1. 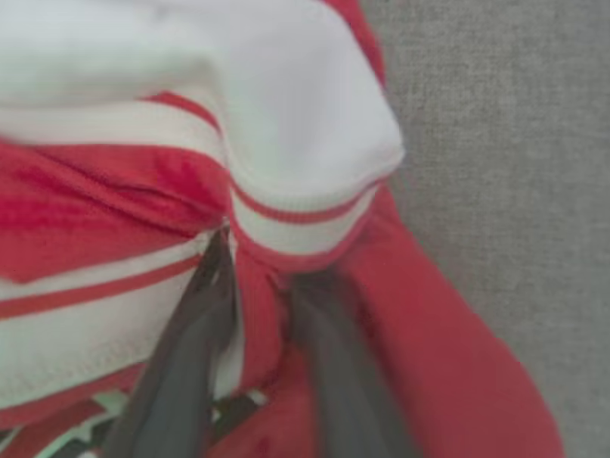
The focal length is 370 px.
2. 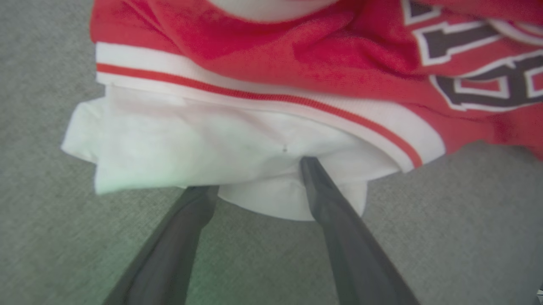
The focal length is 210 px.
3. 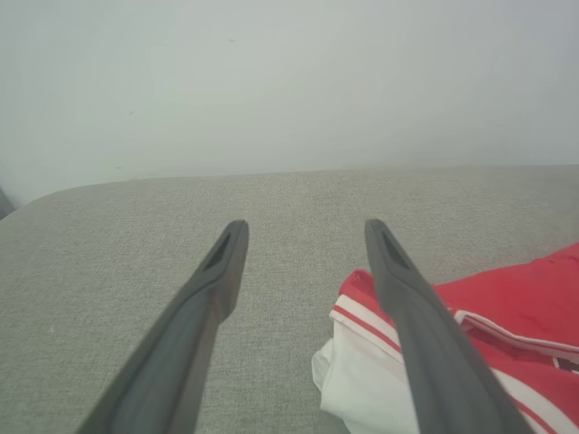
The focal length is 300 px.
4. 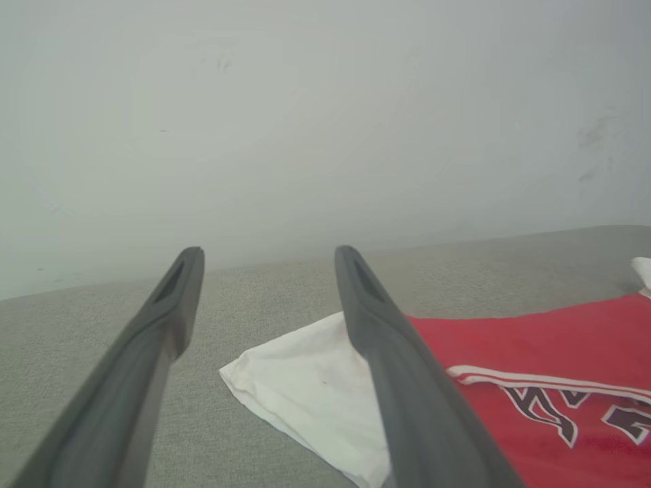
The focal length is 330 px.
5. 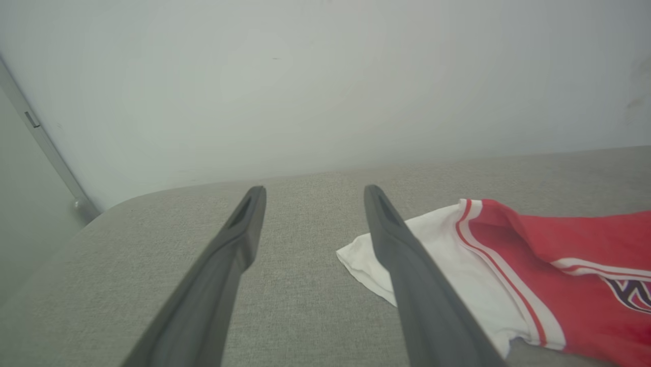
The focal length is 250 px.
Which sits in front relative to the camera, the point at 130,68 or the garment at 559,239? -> The garment at 559,239.
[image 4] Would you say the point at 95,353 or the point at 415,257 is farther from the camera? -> The point at 415,257.
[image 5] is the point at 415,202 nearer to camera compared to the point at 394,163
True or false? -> True.
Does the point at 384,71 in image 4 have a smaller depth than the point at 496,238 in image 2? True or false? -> False.
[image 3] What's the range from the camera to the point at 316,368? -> 18.3cm.
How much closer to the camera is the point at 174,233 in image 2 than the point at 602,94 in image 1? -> 2.7cm.
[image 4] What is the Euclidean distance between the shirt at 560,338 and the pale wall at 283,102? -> 46.9cm.
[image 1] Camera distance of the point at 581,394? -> 10.2cm.
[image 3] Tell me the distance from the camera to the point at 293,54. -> 51.0cm.
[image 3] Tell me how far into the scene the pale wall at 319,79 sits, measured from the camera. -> 53.2cm.
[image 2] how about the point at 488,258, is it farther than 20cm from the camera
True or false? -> False.
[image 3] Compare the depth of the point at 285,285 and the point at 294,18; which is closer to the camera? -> The point at 285,285.
